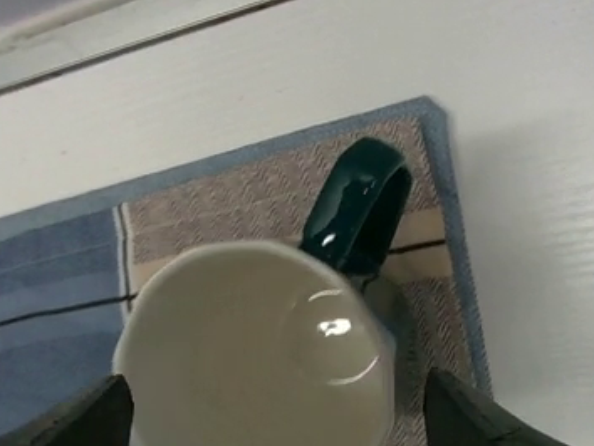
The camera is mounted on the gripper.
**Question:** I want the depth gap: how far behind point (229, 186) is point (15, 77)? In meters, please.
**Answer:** About 0.045 metres

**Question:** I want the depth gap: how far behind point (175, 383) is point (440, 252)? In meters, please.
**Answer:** About 0.073 metres

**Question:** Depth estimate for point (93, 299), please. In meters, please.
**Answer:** About 0.314 metres

